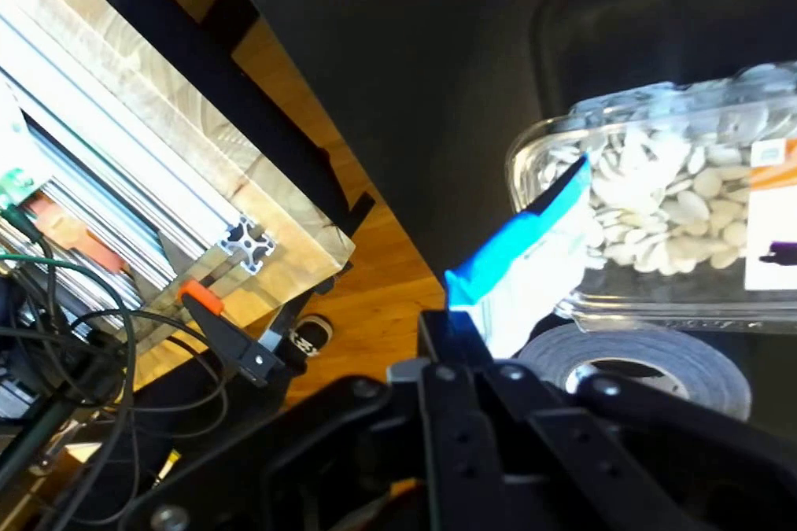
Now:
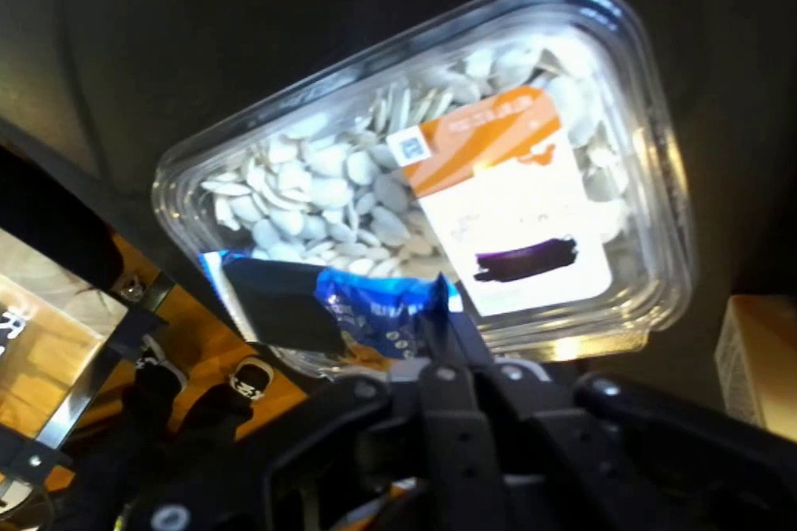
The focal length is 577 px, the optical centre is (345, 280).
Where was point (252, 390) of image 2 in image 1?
[309, 347]
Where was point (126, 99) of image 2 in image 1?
[438, 74]
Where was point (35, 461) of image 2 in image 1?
[258, 360]
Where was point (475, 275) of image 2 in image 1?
[761, 256]
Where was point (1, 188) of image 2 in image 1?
[274, 130]
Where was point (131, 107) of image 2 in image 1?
[439, 80]
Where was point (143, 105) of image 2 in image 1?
[452, 80]
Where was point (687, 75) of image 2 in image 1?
out of view
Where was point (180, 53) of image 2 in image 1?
[507, 45]
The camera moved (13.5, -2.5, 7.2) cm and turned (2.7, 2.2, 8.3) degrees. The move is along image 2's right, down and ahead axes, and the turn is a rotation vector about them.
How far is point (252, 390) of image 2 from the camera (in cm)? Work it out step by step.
In image 1: (309, 347)
Lens distortion: small
With the camera's turn undone = (309, 347) rotated by (-2.7, -2.2, -8.3) degrees = (299, 381)
Parallax in x = 299 - 252 = 47 px
Pixels from centre = 299 - 345 = -46 px
Depth = (focal length * move right - pixels from centre * move ahead) / parallax = (577 * 13.5 - (-46) * 7.2) / 47 = (7789.5 - (-331.2)) / 47 = 8120.7 / 47 = 172.8 cm
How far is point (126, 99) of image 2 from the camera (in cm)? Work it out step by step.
In image 1: (438, 74)
Lens distortion: small
With the camera's turn undone = (438, 74) rotated by (-2.7, -2.2, -8.3) degrees = (386, 96)
Parallax in x = 386 - 126 = 260 px
Pixels from centre = 386 - 345 = 41 px
Depth = (focal length * move right - pixels from centre * move ahead) / parallax = (577 * 13.5 - 41 * 7.2) / 260 = (7789.5 - 295.2) / 260 = 7494.3 / 260 = 28.8 cm
